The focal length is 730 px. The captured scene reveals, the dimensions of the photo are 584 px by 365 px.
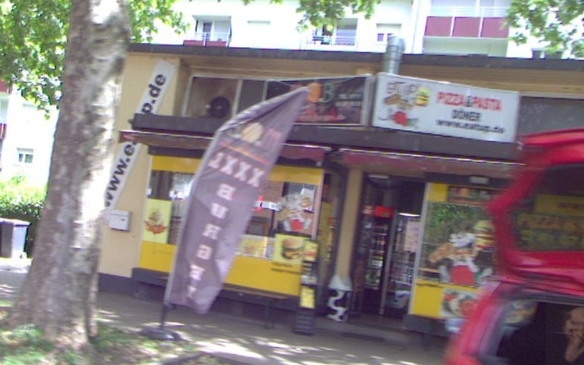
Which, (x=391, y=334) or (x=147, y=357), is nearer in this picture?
(x=147, y=357)

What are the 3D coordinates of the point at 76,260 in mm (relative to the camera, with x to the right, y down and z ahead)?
(-2075, 715, 6844)

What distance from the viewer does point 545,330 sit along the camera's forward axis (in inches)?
159

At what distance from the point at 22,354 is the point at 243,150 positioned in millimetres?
3399

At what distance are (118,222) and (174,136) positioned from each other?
2.13 meters

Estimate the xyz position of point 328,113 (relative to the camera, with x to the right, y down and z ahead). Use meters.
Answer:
(0.50, -0.97, 11.19)

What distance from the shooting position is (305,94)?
28.3 feet

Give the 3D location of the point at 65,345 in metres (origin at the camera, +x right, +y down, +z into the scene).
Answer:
(-2.13, 1.47, 6.63)

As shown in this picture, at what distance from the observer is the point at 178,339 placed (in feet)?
26.4

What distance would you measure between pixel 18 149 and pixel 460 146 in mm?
40533

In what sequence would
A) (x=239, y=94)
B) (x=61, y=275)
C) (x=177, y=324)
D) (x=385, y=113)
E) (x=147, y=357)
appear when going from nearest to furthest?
(x=61, y=275), (x=147, y=357), (x=177, y=324), (x=385, y=113), (x=239, y=94)

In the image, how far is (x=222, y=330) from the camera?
9897 millimetres

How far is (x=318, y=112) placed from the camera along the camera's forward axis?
11262mm

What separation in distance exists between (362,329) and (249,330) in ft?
6.22

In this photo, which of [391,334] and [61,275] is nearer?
[61,275]

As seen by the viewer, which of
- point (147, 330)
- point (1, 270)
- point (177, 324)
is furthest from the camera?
point (1, 270)

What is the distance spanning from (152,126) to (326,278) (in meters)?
3.64

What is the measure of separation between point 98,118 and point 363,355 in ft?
15.1

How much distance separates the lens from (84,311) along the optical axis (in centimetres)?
683

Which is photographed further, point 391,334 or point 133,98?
point 133,98

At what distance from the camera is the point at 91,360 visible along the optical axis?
668 centimetres

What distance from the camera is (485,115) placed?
11.0m

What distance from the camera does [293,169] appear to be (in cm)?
1135
